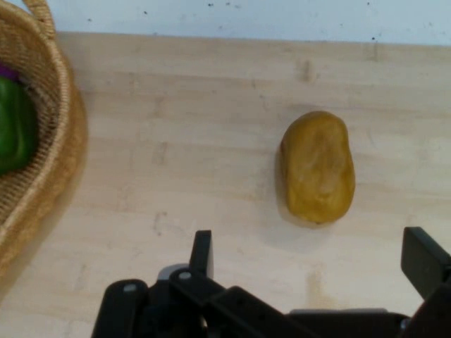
Q1. need width of the potato
Tell me briefly.
A1. That'd be about 5.7 cm.

Q2. Give an estimate of the distance between the pepper seen at (15, 133) and the potato seen at (317, 166). Tell me briefly.
A2. The distance is about 26.9 cm.

Q3. length the potato please
Tell me briefly.
A3. Maybe 9.4 cm.

